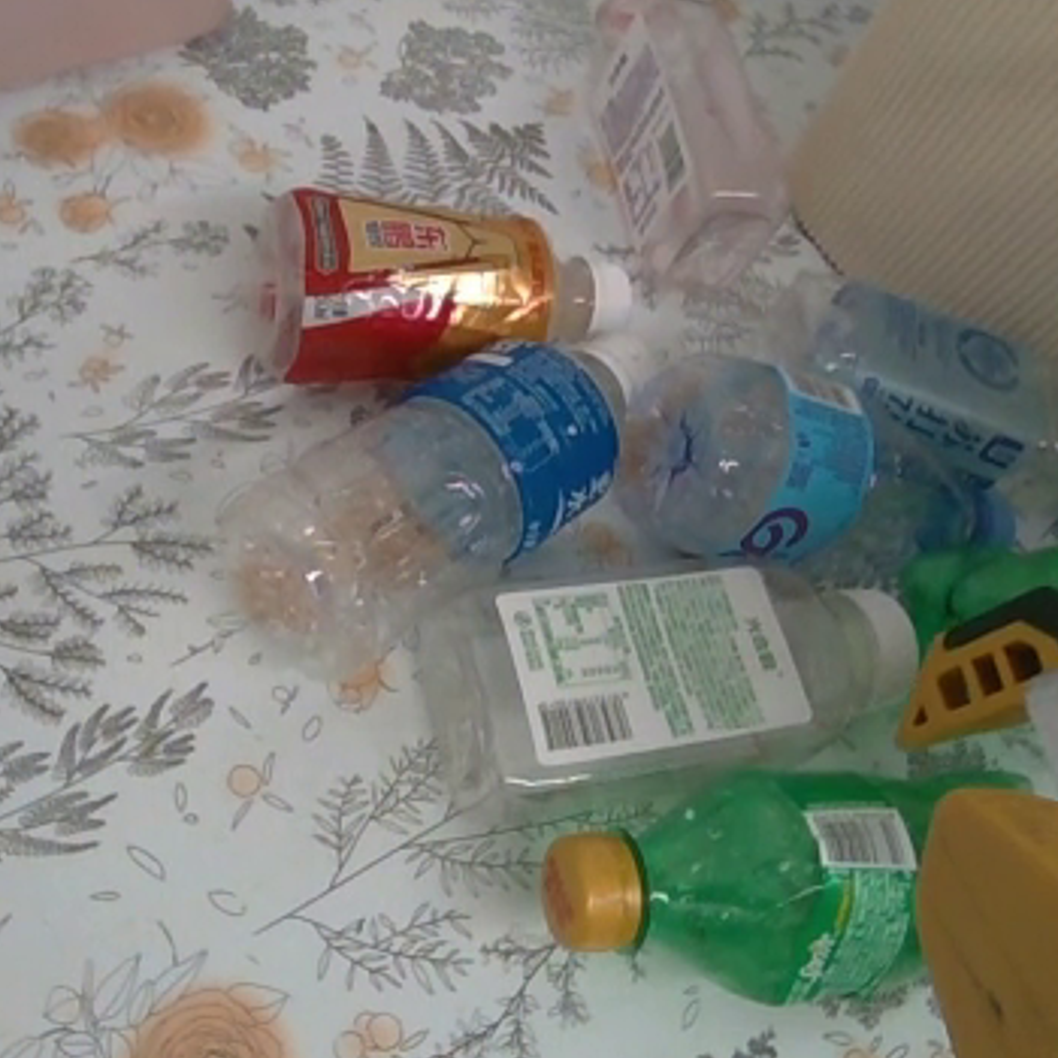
Suppose the yellow cap at (590, 881) and the green plastic bottle at (772, 881) switched positions. On which side of the green plastic bottle at (772, 881) would the yellow cap at (590, 881) then be, left or right?
(A) left (B) right
Answer: B
If the arm must approach the yellow cap at (590, 881) from the side without crossing over the green plastic bottle at (772, 881) in the image, should it come from the right or left?
(A) left (B) right
Answer: A
